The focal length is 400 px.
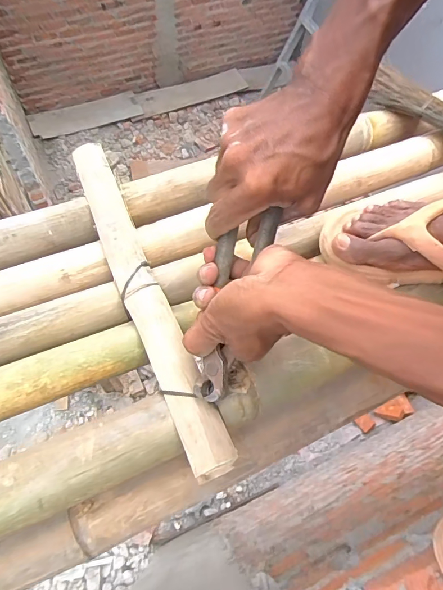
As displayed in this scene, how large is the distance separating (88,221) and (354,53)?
337 mm

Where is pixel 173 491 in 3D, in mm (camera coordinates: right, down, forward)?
(-51, 210, 423)

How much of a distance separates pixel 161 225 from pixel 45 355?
0.194 m

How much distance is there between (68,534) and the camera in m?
0.400

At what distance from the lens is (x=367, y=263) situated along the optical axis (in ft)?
1.435

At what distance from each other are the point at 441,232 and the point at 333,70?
21.8 centimetres

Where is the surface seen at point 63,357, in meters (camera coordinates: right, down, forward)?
(-0.153, 0.061, 0.385)

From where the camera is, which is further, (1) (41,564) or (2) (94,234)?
(2) (94,234)

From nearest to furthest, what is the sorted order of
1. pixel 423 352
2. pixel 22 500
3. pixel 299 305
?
pixel 423 352 < pixel 299 305 < pixel 22 500

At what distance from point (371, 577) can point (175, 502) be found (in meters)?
0.221

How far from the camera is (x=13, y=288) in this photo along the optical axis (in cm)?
42.0

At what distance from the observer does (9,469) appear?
12.86 inches

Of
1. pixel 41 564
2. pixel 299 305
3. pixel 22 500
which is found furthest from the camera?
pixel 41 564

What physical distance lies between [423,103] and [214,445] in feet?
1.811

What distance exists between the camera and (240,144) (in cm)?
28.9

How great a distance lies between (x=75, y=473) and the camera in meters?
0.329

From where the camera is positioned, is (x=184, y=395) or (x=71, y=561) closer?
(x=184, y=395)

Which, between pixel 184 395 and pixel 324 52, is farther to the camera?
pixel 184 395

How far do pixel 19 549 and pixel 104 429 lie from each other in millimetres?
163

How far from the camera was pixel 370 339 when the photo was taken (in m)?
0.256

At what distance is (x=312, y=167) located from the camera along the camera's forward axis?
28.8 centimetres

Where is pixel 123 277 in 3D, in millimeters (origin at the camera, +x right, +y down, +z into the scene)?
(-105, -19, 428)

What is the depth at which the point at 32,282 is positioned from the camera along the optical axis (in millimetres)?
427
